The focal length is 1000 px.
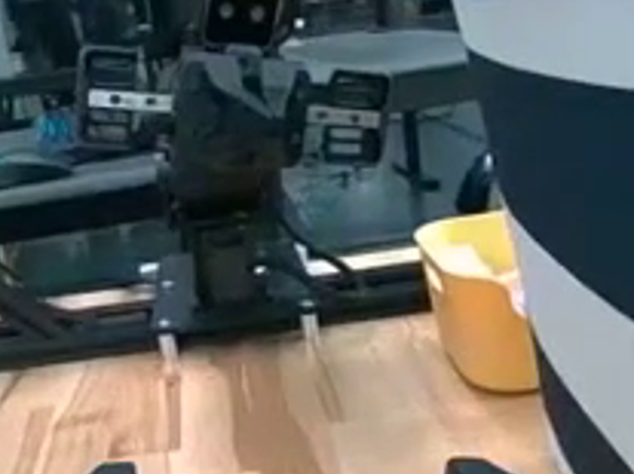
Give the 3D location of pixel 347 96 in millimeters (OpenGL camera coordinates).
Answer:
(16, 81, -597)

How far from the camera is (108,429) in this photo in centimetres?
61.4

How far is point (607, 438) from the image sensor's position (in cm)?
33.7

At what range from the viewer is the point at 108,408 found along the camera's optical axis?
64.9 cm

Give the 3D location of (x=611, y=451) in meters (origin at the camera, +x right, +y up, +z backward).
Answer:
(0.097, -0.072, -0.337)

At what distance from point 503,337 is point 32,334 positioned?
371mm

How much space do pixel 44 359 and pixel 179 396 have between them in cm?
14.3

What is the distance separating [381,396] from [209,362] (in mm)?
147

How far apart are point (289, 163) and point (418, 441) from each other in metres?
0.181

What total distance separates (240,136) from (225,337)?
22.7cm

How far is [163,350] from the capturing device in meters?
0.723

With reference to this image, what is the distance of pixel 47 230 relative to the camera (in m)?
1.145

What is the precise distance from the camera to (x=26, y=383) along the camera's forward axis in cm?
70.9

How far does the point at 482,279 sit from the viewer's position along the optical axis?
59.0cm

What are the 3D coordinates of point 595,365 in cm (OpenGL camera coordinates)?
(8.9, -4.2, -32.9)

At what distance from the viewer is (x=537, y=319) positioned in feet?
1.344

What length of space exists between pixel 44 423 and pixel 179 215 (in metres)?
0.185

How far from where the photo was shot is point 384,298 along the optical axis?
2.540 ft
